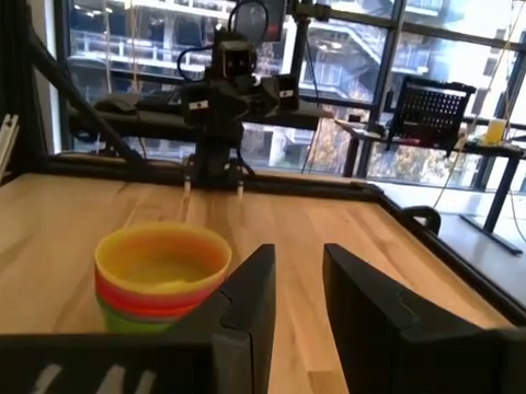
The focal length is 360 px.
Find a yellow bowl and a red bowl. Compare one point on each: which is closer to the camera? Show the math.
Yellow bowl: pixel (164, 258), depth ≈ 35.3 cm
Red bowl: pixel (179, 300), depth ≈ 27.3 cm
Depths: 27.3 < 35.3
Answer: red bowl
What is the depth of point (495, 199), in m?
3.049
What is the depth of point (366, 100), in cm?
373.2
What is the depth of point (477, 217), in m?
3.497
